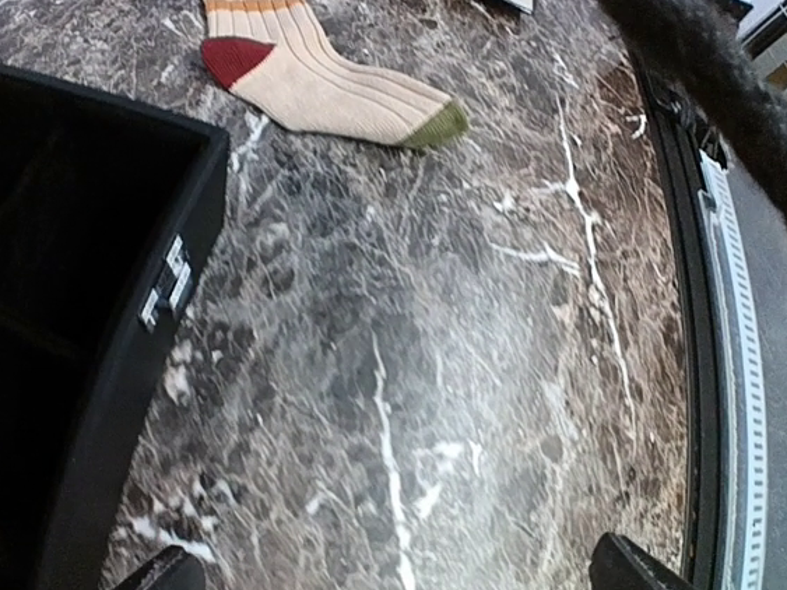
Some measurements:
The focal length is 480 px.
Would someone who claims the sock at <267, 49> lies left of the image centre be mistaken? no
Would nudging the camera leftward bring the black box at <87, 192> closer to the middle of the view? yes
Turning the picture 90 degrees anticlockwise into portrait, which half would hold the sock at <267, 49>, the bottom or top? bottom
